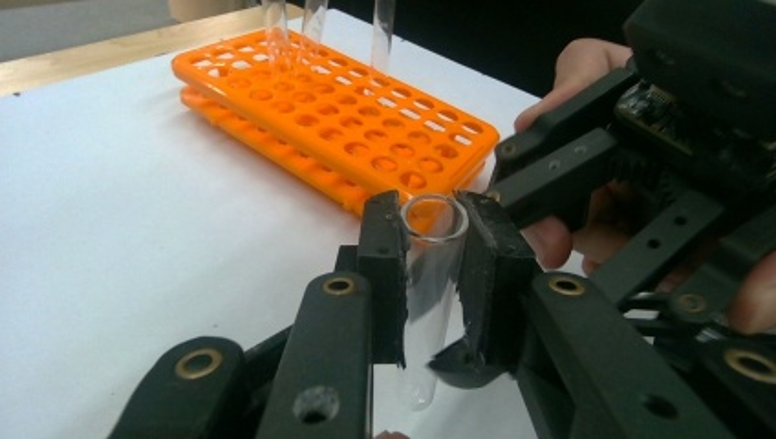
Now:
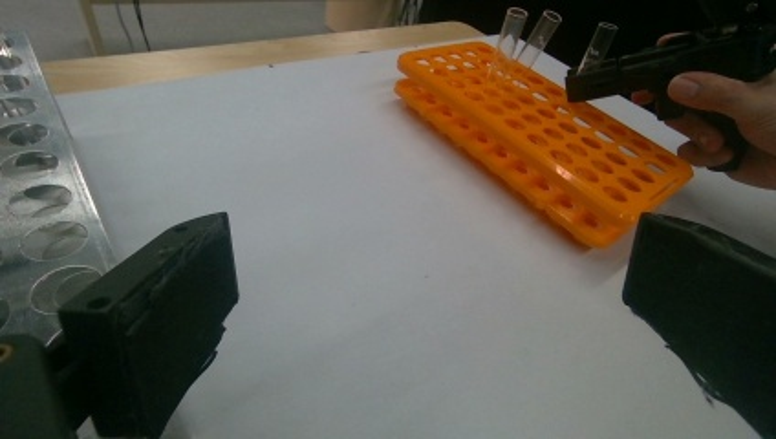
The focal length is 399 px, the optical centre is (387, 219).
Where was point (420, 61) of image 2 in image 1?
[199, 62]
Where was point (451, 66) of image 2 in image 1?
[239, 62]
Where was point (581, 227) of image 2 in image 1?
hidden
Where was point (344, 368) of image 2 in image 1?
out of view
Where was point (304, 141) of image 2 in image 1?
[59, 188]
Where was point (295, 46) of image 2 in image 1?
[68, 61]
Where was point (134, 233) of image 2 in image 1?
out of view
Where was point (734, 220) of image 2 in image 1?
hidden
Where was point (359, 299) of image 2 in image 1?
[121, 382]
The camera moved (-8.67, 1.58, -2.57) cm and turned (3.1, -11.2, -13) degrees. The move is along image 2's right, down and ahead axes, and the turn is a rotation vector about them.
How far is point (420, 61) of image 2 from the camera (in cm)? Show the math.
Same point in image 1: (199, 62)
Lens distortion: small
Corrected for the turn = (199, 62) rotated by (-3.1, 11.2, 13) degrees = (323, 68)
Disparity in x = 323 − 420 = -97 px
Pixels from centre = 323 − 387 = -64 px
Depth = (focal length × move right − pixels from centre × move ahead) ÷ disparity = (399 × (-8.67) − (-64) × (-2.57)) ÷ (-97) = (-3459.33 − 164.48) ÷ (-97) = -3623.81 ÷ (-97) = 37.4 cm
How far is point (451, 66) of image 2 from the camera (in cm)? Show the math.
Same point in image 1: (239, 62)
Lens distortion: small
Corrected for the turn = (239, 62) rotated by (-3.1, 11.2, 13) degrees = (358, 74)
Disparity in x = 358 − 451 = -93 px
Pixels from centre = 358 − 387 = -29 px
Depth = (focal length × move right − pixels from centre × move ahead) ÷ disparity = (399 × (-8.67) − (-29) × (-2.57)) ÷ (-93) = (-3459.33 − 74.53) ÷ (-93) = -3533.86 ÷ (-93) = 38.0 cm
